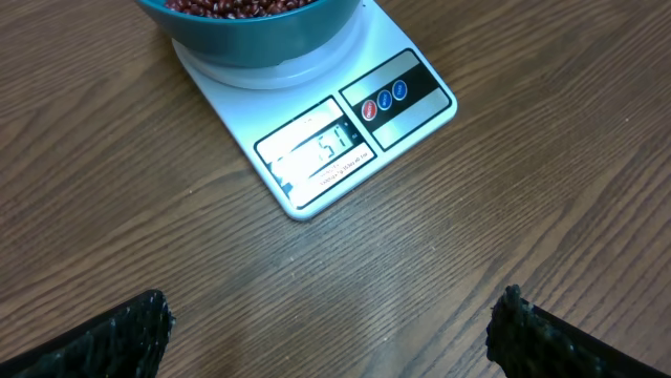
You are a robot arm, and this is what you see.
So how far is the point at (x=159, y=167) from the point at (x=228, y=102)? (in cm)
6.9 centimetres
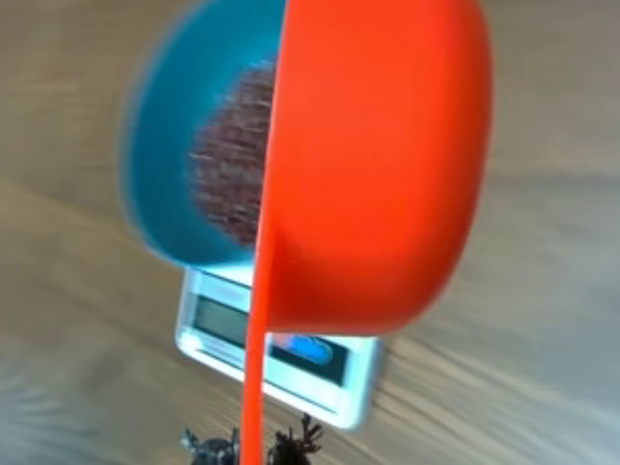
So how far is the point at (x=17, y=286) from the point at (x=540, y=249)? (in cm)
50.2 centimetres
